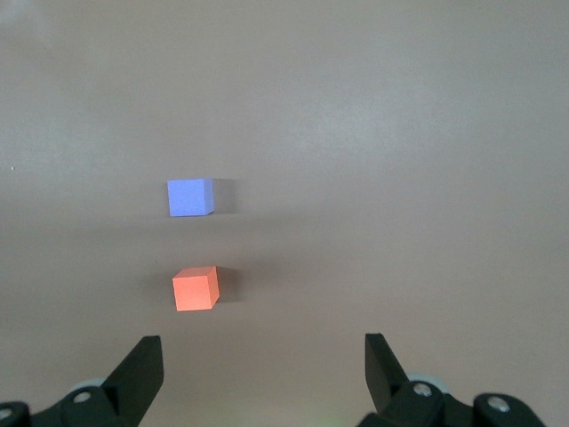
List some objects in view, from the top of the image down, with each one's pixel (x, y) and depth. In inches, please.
- blue cube: [193, 197]; 22.1 in
- orange cube: [194, 288]; 23.2 in

